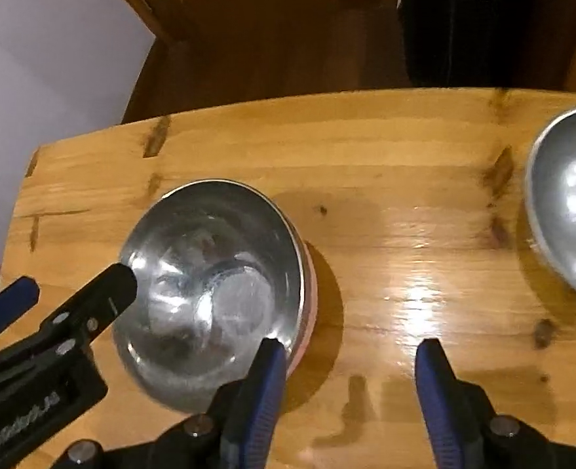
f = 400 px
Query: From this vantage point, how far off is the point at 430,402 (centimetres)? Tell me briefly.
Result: Measured from the camera, the point at 430,402 is 9.6 centimetres away.
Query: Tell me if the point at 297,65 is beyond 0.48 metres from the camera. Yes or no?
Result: Yes.
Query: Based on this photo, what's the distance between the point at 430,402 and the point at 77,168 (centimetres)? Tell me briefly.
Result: The straight-line distance between the point at 430,402 and the point at 77,168 is 39.3 centimetres.
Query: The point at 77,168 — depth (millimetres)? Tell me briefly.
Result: The range from the camera to the point at 77,168 is 371 millimetres.
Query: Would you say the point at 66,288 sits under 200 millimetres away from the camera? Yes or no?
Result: No.
